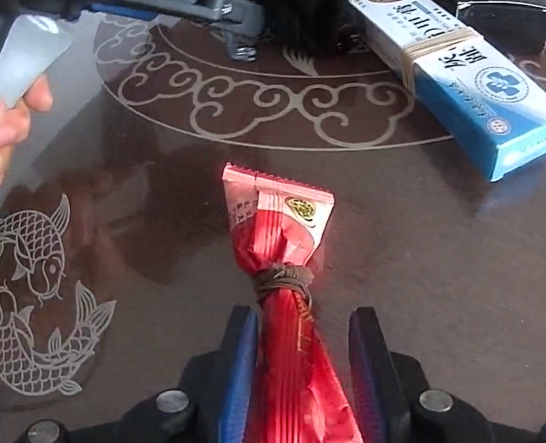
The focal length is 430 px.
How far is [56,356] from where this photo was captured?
154 mm

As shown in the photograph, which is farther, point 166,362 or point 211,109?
point 211,109

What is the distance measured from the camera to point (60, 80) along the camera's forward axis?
26.6 cm

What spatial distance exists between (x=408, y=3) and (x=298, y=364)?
0.190 m

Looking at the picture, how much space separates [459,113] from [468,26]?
7.4 cm

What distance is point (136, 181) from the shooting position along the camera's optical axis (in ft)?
0.645

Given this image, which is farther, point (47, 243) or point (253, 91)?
point (253, 91)

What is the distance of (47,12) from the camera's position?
0.139m

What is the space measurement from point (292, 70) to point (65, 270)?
0.499 feet

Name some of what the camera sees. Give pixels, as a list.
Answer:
- rubber band [411,54]
- brown band [284,282]

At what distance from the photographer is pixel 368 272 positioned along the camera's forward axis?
151mm

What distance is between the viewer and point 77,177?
8.13 inches

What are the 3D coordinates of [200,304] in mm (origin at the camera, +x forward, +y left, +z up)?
(157, 27, -31)

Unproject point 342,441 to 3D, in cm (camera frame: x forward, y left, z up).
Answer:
(9.6, -1.7, -5.5)

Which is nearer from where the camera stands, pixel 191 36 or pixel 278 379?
pixel 278 379

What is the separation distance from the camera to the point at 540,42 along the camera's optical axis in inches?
7.42

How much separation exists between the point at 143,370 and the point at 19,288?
3.21 inches

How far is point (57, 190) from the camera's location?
8.05 inches
